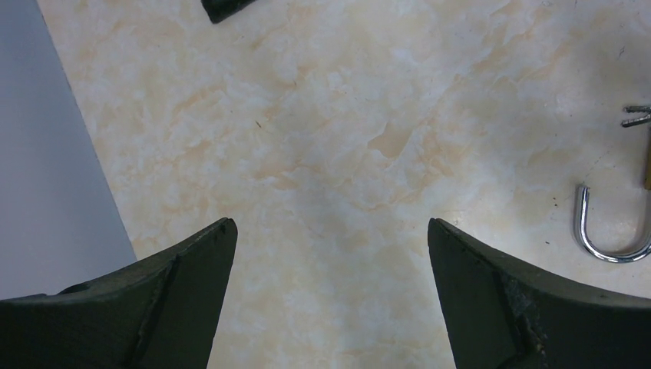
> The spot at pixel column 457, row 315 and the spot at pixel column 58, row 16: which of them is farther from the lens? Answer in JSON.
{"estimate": "spot at pixel column 58, row 16"}
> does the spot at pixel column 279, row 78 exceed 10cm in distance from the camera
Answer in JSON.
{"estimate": true}
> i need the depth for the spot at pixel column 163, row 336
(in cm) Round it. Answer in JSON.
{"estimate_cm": 9}
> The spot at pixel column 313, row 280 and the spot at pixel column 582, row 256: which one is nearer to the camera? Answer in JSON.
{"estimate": "spot at pixel column 582, row 256"}
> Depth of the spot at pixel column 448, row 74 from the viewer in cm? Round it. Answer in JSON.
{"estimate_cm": 29}
